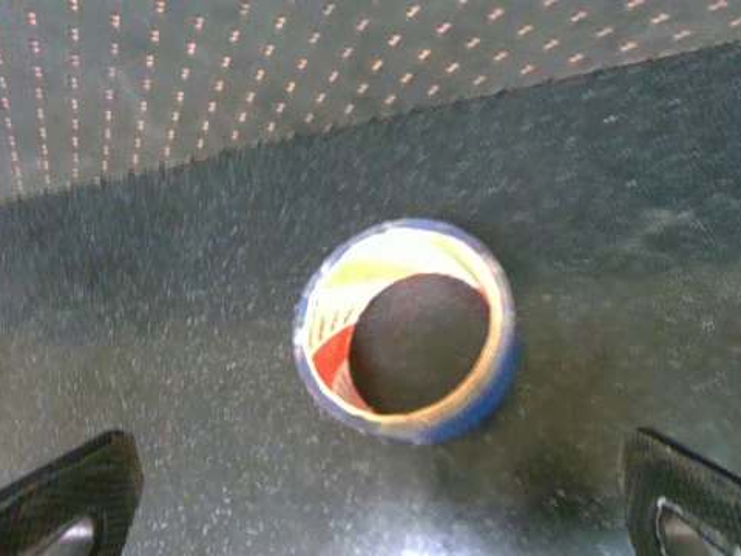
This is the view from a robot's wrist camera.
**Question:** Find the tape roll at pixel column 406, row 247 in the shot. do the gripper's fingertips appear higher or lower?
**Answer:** lower

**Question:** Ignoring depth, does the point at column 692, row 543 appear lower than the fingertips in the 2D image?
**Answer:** yes

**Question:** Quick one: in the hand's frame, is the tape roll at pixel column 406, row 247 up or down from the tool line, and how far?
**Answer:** down 2.2 cm

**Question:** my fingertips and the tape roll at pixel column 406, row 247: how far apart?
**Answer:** around 14.2 cm

